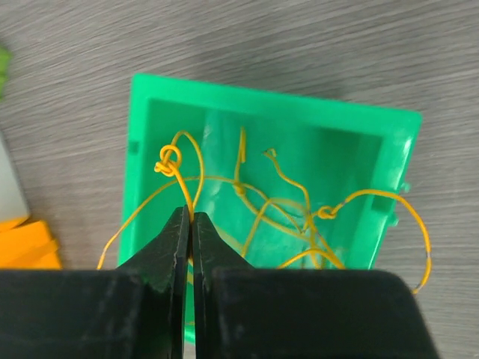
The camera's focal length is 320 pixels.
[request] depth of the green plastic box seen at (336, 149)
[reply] 0.195 m.
